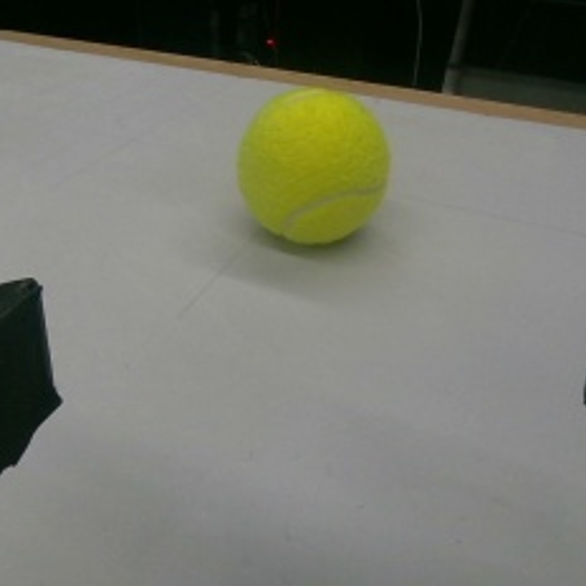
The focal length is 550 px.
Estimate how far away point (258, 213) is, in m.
0.237
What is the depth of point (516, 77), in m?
1.425
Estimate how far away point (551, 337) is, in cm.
20.8
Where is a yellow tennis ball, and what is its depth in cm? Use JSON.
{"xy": [314, 157], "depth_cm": 21.2}
